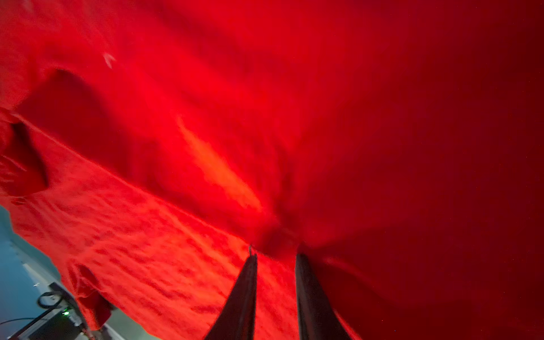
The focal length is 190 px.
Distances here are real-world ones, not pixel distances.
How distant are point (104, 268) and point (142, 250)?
11.7cm

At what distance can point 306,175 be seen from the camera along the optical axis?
0.079 m

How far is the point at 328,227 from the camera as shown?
84mm

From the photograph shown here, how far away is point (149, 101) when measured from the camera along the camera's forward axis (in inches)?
3.74

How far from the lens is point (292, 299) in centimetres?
11.0

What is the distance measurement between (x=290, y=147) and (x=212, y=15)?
0.052m

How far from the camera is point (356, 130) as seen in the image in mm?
65

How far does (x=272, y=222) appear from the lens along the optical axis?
9.5cm

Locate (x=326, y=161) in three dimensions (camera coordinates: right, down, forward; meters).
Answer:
(0.021, -0.001, 0.074)

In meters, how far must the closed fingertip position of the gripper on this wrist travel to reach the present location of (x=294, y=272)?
0.015

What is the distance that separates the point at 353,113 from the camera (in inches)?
2.48

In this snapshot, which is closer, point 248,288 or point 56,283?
point 248,288

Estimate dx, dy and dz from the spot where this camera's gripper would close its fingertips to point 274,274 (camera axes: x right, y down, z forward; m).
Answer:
(0.002, 0.009, 0.014)

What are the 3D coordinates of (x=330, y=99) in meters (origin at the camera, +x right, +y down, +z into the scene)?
(0.019, -0.020, 0.064)

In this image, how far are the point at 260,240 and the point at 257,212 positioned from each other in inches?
0.63

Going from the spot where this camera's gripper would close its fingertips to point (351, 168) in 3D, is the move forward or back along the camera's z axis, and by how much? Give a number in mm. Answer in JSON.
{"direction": "back", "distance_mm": 23}

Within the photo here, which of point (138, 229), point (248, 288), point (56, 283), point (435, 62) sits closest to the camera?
point (435, 62)

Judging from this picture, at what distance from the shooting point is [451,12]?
1.83 inches

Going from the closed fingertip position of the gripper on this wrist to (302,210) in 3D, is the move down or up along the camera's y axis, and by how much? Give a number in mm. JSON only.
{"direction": "up", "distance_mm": 30}

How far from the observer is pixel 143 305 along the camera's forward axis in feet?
0.700

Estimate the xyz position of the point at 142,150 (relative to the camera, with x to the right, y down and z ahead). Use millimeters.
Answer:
(-75, -7, 109)

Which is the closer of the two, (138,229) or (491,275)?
(491,275)

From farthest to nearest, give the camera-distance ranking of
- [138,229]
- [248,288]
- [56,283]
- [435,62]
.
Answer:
[56,283]
[138,229]
[248,288]
[435,62]

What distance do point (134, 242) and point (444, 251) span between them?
0.687 ft

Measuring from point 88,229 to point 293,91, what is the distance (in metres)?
0.262

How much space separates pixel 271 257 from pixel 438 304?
7.2cm

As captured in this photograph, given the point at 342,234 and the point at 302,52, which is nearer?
the point at 302,52
